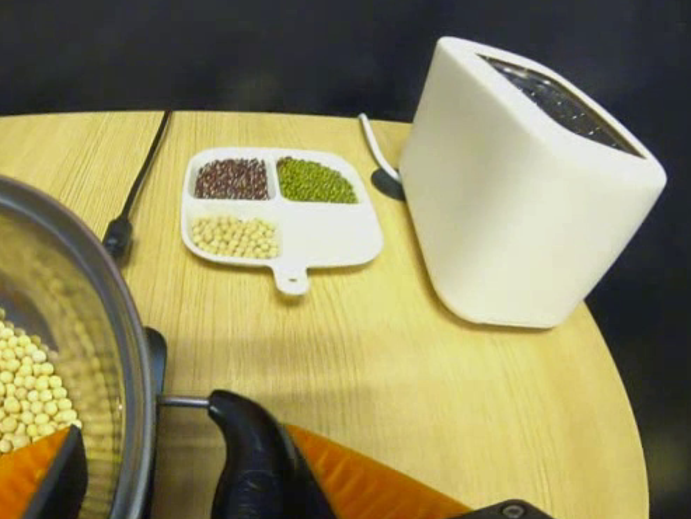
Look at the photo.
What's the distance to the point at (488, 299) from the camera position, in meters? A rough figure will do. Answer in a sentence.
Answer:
The point at (488, 299) sits 0.30 m from the camera.
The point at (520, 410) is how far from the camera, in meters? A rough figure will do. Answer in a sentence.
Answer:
The estimated depth of the point at (520, 410) from the camera is 0.29 m.
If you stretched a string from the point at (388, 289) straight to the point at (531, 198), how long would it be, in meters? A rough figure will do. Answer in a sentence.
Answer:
A straight line from the point at (388, 289) to the point at (531, 198) would be 0.13 m long.
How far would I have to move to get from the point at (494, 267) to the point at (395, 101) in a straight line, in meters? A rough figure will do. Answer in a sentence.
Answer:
The distance from the point at (494, 267) to the point at (395, 101) is 0.37 m.
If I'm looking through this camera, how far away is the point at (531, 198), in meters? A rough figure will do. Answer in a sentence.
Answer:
Along the camera's viewing axis, the point at (531, 198) is 0.25 m out.
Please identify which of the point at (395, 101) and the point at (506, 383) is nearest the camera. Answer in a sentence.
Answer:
Comparing the point at (395, 101) with the point at (506, 383), the nearer to the camera is the point at (506, 383).
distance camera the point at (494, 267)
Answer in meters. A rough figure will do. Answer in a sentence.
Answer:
The point at (494, 267) appears at a camera distance of 0.28 m.
